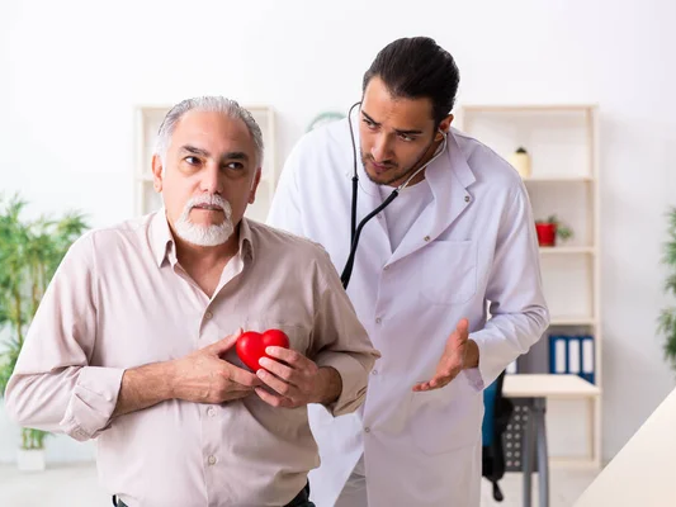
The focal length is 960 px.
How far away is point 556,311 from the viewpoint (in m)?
5.93

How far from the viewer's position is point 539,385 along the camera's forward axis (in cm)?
402

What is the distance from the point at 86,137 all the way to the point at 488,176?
4.14m

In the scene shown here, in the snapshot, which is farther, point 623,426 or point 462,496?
point 623,426

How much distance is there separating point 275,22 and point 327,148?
3787 mm

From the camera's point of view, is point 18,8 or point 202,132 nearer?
point 202,132

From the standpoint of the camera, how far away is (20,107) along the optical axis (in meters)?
5.82

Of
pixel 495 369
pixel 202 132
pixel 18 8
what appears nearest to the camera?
pixel 202 132

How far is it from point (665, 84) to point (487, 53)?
1.10 m

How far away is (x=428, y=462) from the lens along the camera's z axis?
2.12 metres

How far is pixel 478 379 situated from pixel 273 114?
3.86m

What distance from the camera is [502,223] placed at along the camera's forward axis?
216 cm

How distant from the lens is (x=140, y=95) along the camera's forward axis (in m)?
5.82

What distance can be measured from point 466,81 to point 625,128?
1020mm

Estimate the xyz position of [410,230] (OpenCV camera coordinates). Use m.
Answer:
(0.16, -0.05, 2.13)

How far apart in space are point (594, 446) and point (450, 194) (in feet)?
13.6

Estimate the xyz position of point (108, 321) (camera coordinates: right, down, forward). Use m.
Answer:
(-0.37, 0.11, 1.55)

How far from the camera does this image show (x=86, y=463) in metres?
5.79

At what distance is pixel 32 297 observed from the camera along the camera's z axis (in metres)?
5.55

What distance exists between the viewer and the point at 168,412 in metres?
1.52

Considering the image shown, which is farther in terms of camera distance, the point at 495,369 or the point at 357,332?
the point at 495,369

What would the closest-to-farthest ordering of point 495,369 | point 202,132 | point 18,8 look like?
point 202,132
point 495,369
point 18,8

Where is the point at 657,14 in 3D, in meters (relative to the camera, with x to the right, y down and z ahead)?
(1.95, -1.46, 5.82)
